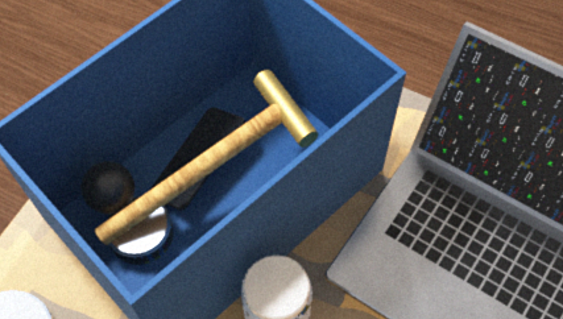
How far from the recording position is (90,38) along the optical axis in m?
2.234

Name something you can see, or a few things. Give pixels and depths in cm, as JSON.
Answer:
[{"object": "laptop", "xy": [534, 223], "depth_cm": 92.4}, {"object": "jar", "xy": [277, 302], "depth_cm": 75.9}, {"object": "ball", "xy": [107, 187], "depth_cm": 85.6}]

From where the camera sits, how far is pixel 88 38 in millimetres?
2234

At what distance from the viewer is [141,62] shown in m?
0.864

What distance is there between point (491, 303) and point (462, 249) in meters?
0.074

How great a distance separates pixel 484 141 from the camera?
909 mm

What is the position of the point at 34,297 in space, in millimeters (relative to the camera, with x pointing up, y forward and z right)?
(-172, 878, -308)

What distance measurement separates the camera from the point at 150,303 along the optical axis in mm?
692

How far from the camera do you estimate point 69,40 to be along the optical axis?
223.2cm

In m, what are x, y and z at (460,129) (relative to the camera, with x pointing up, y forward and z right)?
(0.037, 0.918, 0.225)

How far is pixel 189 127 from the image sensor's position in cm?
100.9

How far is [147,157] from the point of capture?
3.233 feet
